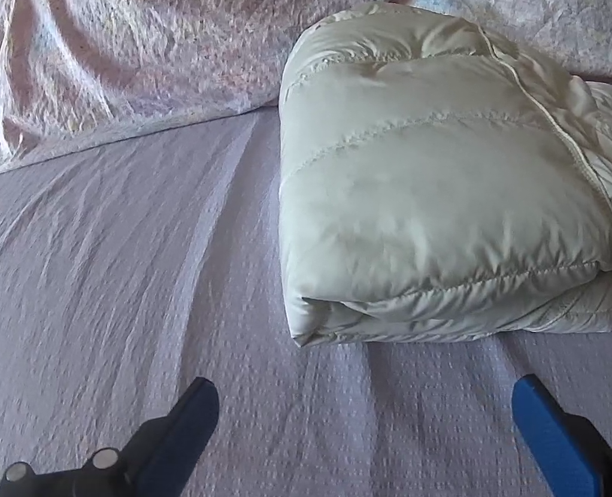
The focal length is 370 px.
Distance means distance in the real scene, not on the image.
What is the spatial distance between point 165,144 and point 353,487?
36.2 centimetres

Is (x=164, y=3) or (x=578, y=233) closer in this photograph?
(x=578, y=233)

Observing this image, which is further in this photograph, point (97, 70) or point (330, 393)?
point (97, 70)

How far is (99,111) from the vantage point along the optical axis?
0.376 m

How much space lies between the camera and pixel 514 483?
0.158m

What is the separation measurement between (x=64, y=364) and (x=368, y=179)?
24.4cm

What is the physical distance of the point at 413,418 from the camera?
19.2 cm

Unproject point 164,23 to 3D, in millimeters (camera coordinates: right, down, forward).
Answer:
(-161, -240, 319)

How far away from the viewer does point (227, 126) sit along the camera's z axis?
381 millimetres

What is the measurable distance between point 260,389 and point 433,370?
108 mm

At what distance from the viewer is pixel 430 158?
0.169m

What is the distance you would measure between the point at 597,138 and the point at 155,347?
34.6cm

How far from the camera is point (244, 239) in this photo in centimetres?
28.0

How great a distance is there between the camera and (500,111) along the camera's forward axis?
0.181 m

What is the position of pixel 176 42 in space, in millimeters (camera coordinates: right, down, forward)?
(-149, -223, 337)

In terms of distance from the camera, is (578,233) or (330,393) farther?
(330,393)

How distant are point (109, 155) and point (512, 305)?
16.26 inches

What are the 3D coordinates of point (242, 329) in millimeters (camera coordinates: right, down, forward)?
(-43, 52, 235)

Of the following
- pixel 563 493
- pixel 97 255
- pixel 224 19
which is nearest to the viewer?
pixel 563 493

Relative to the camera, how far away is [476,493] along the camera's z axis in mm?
159

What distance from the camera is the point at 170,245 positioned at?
28.0 cm

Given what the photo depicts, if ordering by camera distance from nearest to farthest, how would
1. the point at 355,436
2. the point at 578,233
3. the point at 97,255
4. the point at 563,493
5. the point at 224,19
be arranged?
1. the point at 563,493
2. the point at 578,233
3. the point at 355,436
4. the point at 97,255
5. the point at 224,19

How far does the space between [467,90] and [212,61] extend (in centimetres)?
27.9
